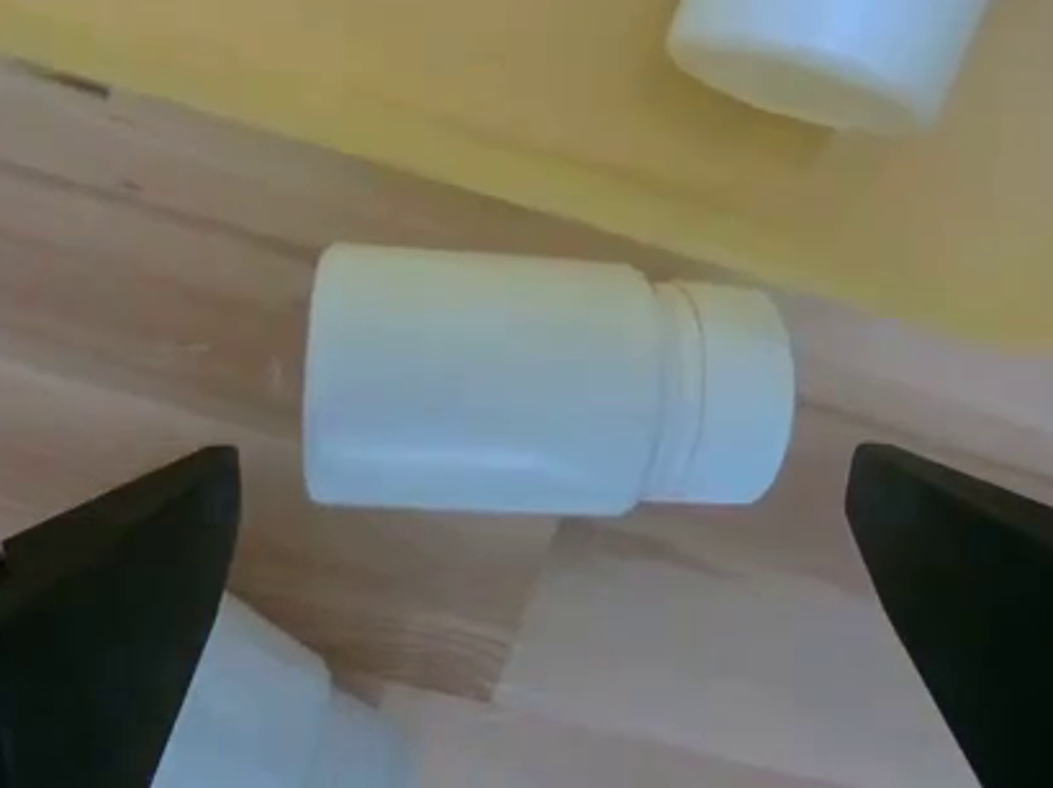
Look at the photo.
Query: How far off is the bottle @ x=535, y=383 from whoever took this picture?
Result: 0.115 m
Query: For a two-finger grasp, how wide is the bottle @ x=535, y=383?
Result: 0.037 m
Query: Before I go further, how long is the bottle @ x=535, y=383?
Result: 0.070 m
